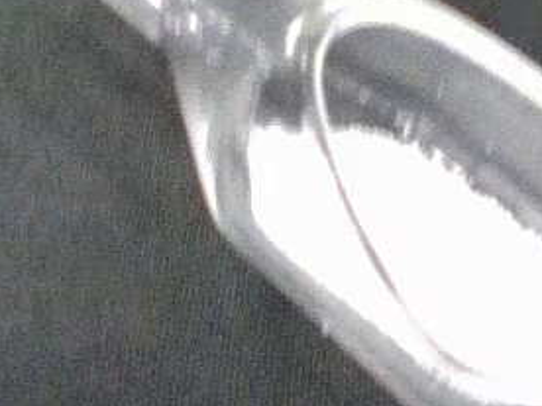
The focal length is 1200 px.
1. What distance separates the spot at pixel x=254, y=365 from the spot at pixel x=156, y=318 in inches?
0.5
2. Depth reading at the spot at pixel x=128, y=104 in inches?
6.5
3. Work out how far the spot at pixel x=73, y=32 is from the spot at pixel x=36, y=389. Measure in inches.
2.3
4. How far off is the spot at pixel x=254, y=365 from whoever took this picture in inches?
5.4
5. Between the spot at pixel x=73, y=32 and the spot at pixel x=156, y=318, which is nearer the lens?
spot at pixel x=156, y=318
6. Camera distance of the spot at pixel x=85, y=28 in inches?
6.9
